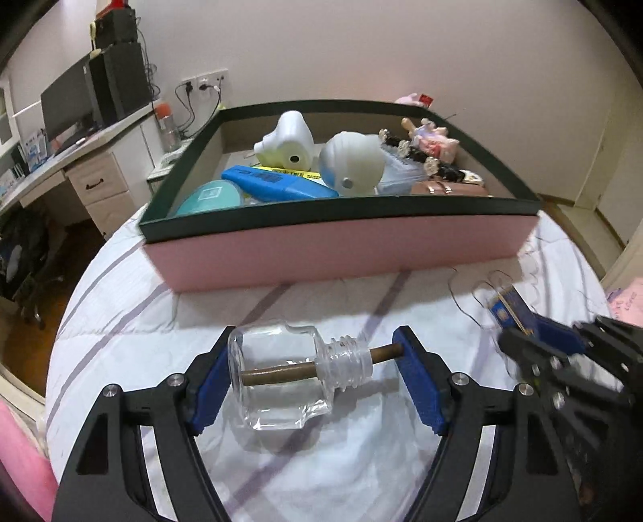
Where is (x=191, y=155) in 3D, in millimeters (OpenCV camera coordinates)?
(-105, -93, 176)

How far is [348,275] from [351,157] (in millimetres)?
71

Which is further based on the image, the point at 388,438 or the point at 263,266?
the point at 263,266

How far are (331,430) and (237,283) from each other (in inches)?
3.82

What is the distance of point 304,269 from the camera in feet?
0.461

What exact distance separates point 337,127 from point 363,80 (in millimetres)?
1021

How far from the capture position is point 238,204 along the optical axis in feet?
0.485

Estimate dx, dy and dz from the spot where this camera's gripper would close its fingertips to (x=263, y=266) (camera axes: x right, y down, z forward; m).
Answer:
(-0.029, -0.034, 0.004)

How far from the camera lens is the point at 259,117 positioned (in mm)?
260

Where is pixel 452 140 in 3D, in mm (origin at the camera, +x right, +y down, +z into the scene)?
(143, -129, 206)

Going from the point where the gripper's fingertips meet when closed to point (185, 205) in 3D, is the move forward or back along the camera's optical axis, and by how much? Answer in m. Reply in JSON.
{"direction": "forward", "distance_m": 0.019}

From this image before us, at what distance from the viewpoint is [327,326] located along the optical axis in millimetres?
130

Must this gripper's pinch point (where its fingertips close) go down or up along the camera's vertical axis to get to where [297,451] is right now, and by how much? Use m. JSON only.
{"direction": "down", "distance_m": 0.049}

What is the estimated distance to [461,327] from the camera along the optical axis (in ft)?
0.411

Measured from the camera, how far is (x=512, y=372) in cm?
10.2

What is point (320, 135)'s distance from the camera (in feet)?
0.922

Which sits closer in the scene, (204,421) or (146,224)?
(204,421)

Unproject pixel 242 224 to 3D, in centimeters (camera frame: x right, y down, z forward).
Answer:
(-3.5, -1.9, 11.4)

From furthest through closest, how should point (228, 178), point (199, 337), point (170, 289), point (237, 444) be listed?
1. point (228, 178)
2. point (170, 289)
3. point (199, 337)
4. point (237, 444)

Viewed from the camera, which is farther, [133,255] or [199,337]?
[133,255]

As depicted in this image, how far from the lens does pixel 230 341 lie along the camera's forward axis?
3.70 inches

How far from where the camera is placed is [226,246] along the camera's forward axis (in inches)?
4.76

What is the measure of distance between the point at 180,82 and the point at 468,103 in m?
1.577

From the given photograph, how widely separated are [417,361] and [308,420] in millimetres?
56

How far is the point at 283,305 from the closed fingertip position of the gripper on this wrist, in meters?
0.023

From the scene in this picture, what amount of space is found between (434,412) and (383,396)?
45 millimetres

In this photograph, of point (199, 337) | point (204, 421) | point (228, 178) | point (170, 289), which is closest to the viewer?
point (204, 421)
